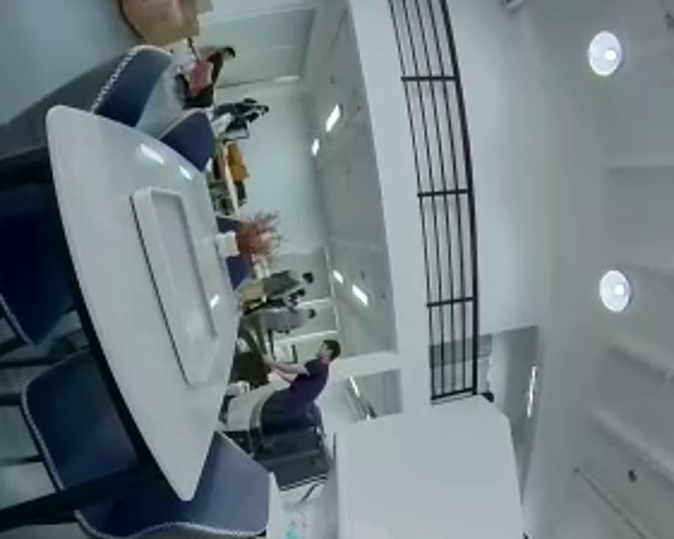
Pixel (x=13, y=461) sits 80.0 cm from the camera.
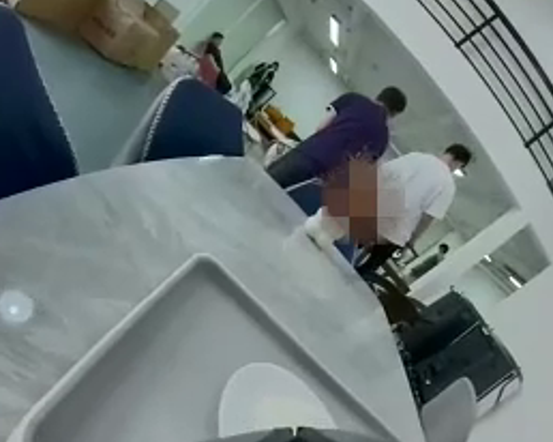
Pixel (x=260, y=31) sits 546.7 cm from the camera.
